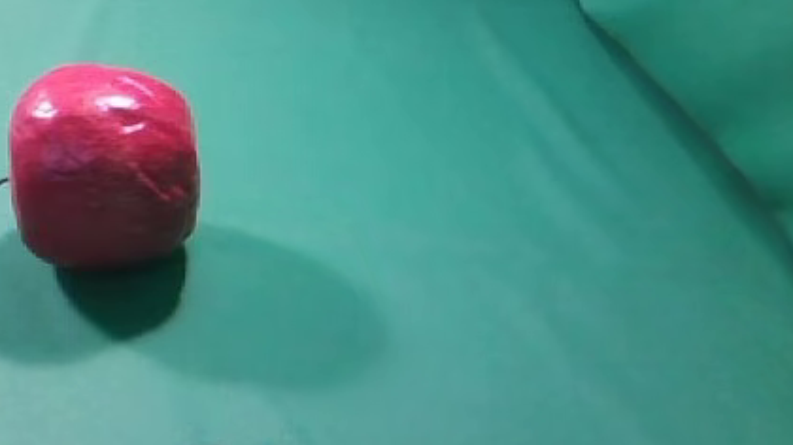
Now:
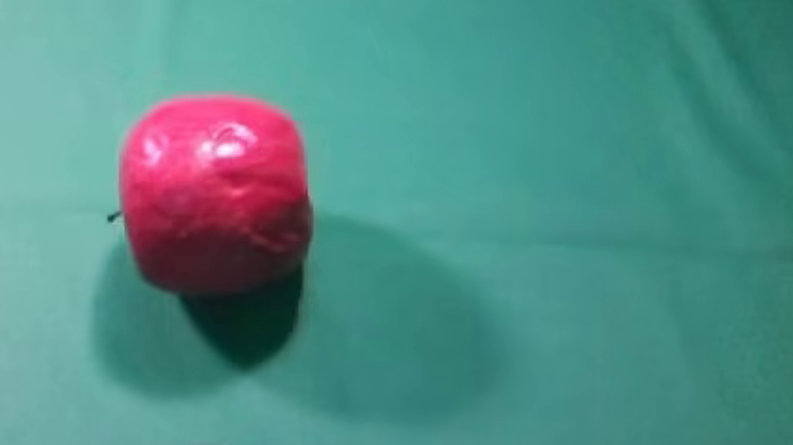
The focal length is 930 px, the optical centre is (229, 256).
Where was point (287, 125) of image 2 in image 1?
[179, 96]
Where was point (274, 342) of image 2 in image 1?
[154, 319]
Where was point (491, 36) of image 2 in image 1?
[368, 113]
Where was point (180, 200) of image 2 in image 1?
[68, 133]
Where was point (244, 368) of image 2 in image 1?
[121, 339]
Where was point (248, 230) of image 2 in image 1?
[136, 168]
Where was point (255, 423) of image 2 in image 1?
[131, 385]
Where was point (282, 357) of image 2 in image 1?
[161, 331]
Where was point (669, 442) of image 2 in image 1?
[548, 409]
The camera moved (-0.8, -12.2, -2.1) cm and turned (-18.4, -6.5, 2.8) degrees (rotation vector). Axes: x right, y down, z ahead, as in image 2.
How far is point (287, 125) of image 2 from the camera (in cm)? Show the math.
Same point in image 1: (179, 96)
Lens distortion: small
With the camera's turn undone = (179, 96) rotated by (18.4, 6.5, -2.8) degrees = (269, -242)
Shift in y = -242 - 125 = -367 px
Pixels from centre = -242 - 256 = -498 px
Depth = (focal length * move down - pixels from centre * move ahead) / shift = (930 * (-12.2) - (-498) * (-2.1)) / (-367) = (-11346 - 1045.8) / (-367) = -12391.8 / (-367) = 33.8 cm
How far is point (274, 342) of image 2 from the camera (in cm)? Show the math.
Same point in image 1: (154, 319)
Lens distortion: small
With the camera's turn undone = (154, 319) rotated by (18.4, 6.5, -2.8) degrees = (256, 16)
Shift in y = 16 - 342 = -326 px
Pixels from centre = 16 - 256 = -240 px
Depth = (focal length * move down - pixels from centre * move ahead) / shift = (930 * (-12.2) - (-240) * (-2.1)) / (-326) = (-11346 - 504) / (-326) = -11850 / (-326) = 36.3 cm
